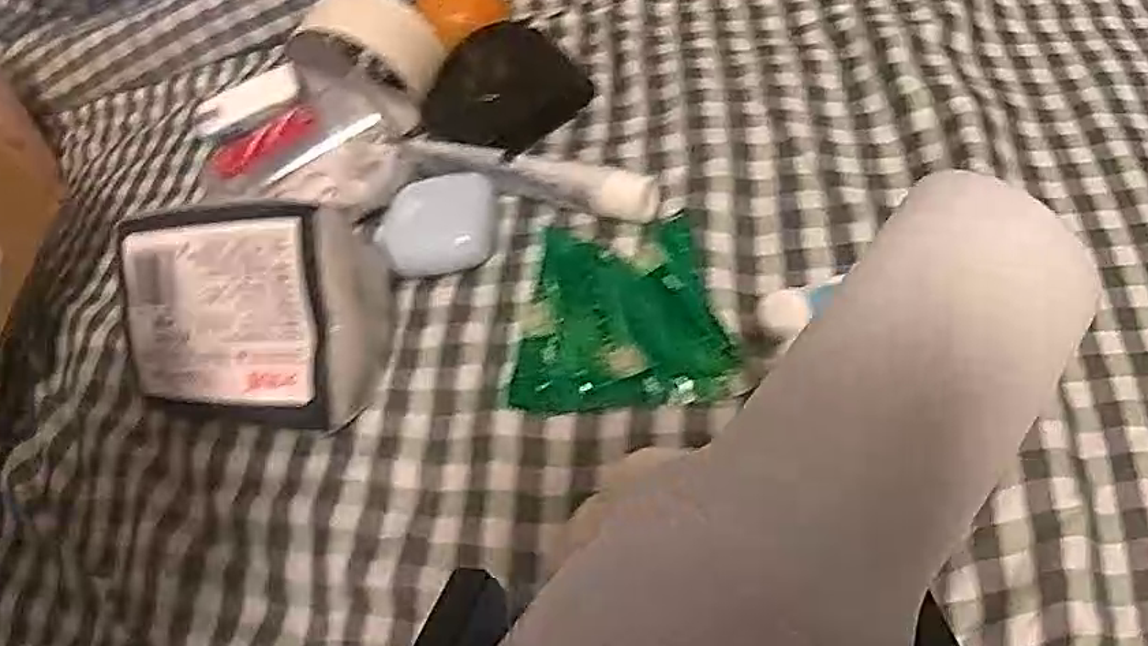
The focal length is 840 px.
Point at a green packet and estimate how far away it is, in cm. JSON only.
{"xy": [623, 328], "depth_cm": 27.7}
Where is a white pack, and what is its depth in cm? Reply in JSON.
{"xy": [240, 314], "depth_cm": 27.5}
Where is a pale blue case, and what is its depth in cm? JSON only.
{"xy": [438, 226], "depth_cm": 33.2}
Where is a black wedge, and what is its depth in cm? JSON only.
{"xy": [507, 82], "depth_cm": 36.0}
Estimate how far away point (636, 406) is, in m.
0.284
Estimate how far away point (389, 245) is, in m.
0.338
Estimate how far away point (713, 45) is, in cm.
40.1
